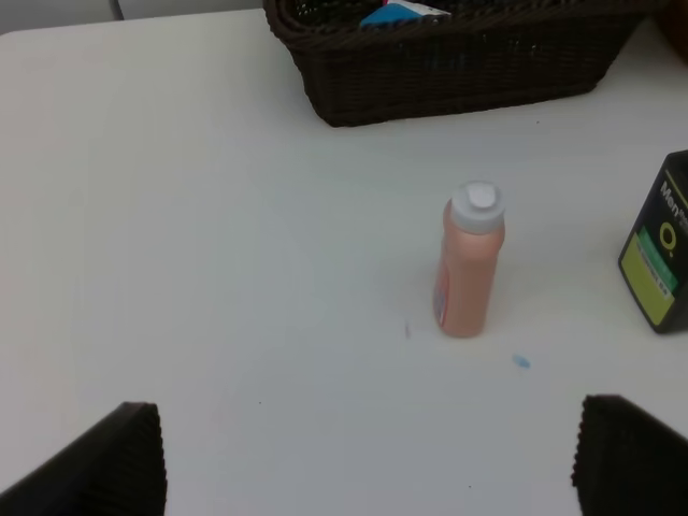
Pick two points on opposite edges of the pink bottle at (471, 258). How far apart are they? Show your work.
Actual span: about 3.2 cm
Endpoints: (440, 255), (496, 262)
Span in pixels = sqrt((496 - 440)^2 + (262 - 255)^2) = 56 px
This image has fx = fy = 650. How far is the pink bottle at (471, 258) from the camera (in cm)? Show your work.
Depth = focal length * actual span / span in pixels = 650 * 3.2 / 56 = 37.1 cm
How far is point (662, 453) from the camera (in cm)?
9.6
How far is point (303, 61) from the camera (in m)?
0.506
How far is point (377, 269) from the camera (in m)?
0.462
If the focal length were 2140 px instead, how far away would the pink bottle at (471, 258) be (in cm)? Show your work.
Depth = focal length * actual span / span in pixels = 2140 * 3.2 / 56 = 122.3 cm
